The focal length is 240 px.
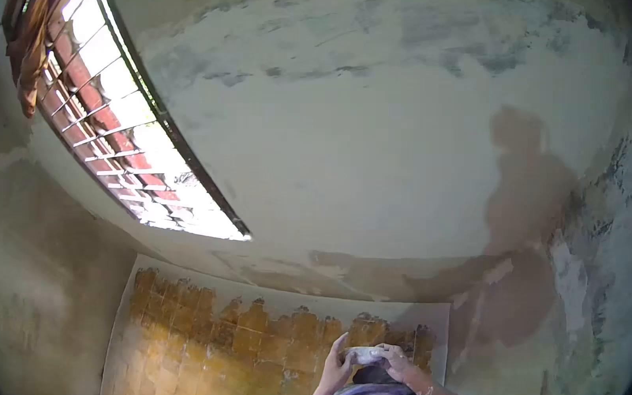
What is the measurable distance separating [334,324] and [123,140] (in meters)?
1.53

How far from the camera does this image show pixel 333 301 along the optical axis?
5.188 feet

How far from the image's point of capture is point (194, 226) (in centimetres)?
99.5

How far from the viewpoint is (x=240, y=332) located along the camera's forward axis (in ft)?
4.88

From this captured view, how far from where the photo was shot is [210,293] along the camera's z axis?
5.501 feet

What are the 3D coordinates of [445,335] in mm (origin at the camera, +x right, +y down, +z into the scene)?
(870, 930, 1265)

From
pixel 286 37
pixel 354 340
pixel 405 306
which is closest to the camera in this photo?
pixel 286 37

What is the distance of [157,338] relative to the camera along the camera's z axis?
1415 mm

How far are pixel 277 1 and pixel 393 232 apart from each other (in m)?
0.65

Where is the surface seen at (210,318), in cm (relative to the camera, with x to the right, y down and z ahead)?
(-80.6, 93.9, 156.9)

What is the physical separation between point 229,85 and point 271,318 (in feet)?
5.07

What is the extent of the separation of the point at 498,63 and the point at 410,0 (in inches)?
6.44

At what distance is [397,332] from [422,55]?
156.7 centimetres

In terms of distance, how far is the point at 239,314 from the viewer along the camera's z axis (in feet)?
5.14

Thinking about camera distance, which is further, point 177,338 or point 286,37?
point 177,338

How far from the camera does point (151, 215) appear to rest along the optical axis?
3.600 feet

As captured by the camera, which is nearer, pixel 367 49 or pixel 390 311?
pixel 367 49

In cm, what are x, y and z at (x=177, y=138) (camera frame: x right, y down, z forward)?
(-35.6, -15.0, 53.9)

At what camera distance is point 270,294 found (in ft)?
5.37

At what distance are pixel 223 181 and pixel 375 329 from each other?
53.30 inches

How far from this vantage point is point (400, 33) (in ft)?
0.84

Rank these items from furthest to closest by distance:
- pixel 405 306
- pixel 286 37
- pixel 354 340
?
pixel 405 306, pixel 354 340, pixel 286 37
